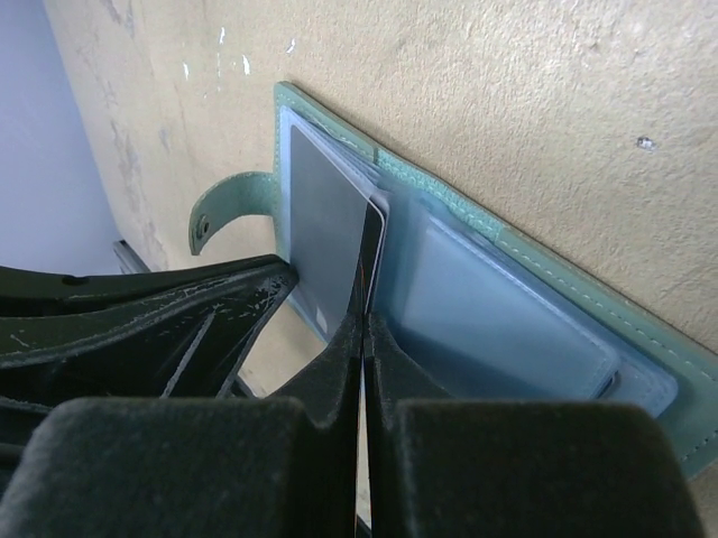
* **depth reading for the spot at column 532, row 135:** 9.2 centimetres.
* **camera depth of the spot at column 604, row 165:** 8.3 centimetres.
* **the spot at column 548, row 333 camera distance:** 9.8 centimetres.
* **the spot at column 127, row 74 distance to camera:** 31.5 centimetres.
* **lens-to-spot at column 641, row 341 distance:** 8.5 centimetres.
